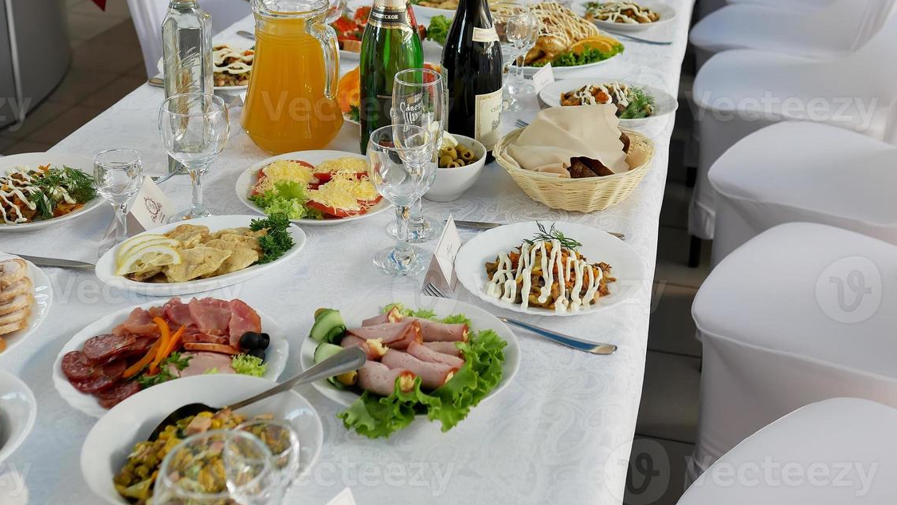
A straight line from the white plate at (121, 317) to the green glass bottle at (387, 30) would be 0.50 m long.
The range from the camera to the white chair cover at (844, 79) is 2.82 m.
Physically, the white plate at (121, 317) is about 0.22 m in length.
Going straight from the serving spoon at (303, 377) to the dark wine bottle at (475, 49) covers 0.60 m.
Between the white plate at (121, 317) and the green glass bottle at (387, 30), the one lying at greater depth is the green glass bottle.
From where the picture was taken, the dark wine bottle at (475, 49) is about 1.90 m away.
